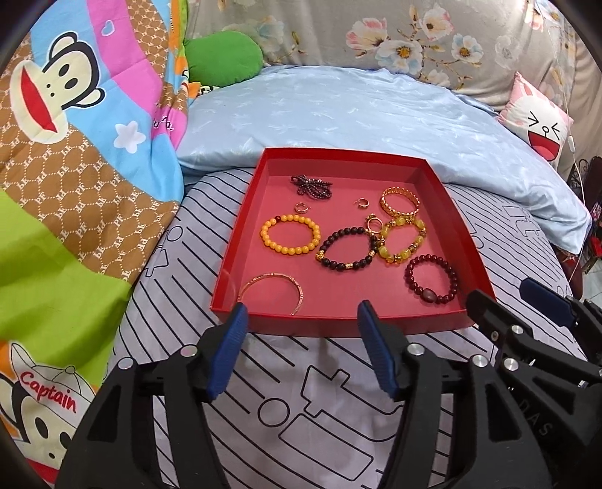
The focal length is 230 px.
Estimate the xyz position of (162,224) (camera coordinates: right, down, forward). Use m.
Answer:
(-0.184, -0.026, 0.268)

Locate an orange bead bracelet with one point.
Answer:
[289, 238]

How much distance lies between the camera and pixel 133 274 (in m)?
0.213

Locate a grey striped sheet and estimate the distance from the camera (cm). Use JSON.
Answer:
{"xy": [301, 406], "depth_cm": 15.2}

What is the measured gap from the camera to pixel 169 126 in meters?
0.356

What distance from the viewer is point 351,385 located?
0.530 ft

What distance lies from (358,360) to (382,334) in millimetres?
111

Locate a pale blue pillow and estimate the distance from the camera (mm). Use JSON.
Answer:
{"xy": [338, 113], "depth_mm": 437}

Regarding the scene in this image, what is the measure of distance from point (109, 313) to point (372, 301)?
0.914 feet

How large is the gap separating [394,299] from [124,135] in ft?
1.418

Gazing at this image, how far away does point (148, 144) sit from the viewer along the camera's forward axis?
29.9 centimetres

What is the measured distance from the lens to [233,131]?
369mm

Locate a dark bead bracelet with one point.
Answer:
[348,249]

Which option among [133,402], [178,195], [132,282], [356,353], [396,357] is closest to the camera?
[133,402]

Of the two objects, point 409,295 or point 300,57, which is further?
point 300,57

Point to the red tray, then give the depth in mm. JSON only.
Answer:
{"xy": [240, 240], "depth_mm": 224}

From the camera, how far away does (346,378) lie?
0.541 feet

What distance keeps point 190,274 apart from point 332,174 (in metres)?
0.238

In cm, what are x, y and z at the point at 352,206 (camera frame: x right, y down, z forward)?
(6.7, -5.0, 29.5)

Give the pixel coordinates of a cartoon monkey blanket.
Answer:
[75,124]

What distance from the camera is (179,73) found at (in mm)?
490

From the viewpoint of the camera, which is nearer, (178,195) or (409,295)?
(409,295)

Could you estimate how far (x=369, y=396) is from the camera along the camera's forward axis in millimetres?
154
